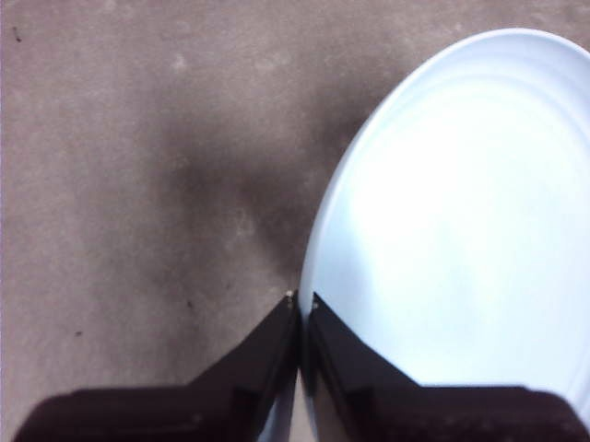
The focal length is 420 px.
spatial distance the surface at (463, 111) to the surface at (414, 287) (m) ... 0.073
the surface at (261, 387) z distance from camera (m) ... 0.078
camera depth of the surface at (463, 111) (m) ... 0.167
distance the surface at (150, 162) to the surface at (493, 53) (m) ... 0.252
